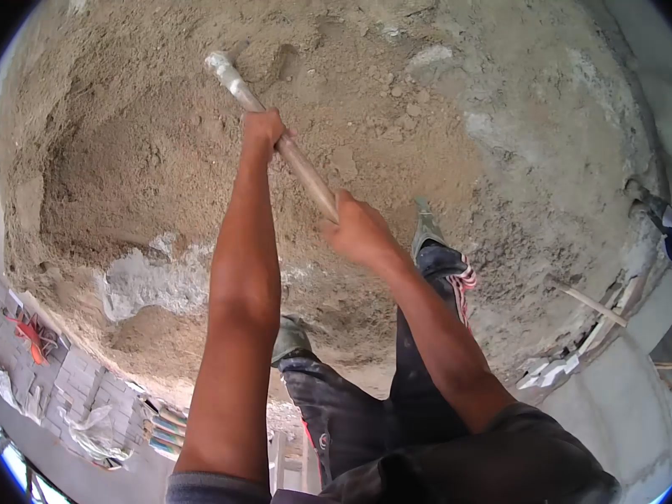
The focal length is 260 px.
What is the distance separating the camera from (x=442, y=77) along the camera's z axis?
601mm

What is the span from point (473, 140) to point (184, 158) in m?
0.957

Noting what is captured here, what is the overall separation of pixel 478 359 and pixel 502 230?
0.845m

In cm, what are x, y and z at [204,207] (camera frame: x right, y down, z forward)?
(-44.4, -14.9, 78.2)

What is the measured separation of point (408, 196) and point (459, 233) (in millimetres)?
425

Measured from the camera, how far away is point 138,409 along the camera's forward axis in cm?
181.6

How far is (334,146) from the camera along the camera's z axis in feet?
1.930

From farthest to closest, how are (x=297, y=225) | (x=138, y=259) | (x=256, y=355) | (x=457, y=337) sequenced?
(x=138, y=259) → (x=297, y=225) → (x=457, y=337) → (x=256, y=355)

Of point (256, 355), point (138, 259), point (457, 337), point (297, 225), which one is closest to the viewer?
point (256, 355)

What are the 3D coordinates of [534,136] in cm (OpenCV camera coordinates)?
(69.9, -41.8, 65.1)

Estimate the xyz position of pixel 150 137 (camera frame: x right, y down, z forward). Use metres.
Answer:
(-0.606, -0.373, 0.617)

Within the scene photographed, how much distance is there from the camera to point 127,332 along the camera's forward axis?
37.39 inches

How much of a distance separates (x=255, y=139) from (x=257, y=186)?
0.249 ft

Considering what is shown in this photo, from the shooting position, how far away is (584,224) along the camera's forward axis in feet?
2.775

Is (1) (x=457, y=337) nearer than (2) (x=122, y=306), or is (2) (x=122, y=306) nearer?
(1) (x=457, y=337)

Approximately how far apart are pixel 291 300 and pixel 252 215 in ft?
1.773

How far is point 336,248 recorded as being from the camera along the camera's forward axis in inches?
13.71

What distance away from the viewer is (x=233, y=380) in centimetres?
19.2

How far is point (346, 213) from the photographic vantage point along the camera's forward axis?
34.5cm

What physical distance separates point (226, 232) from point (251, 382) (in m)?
0.171

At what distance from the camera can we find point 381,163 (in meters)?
0.610
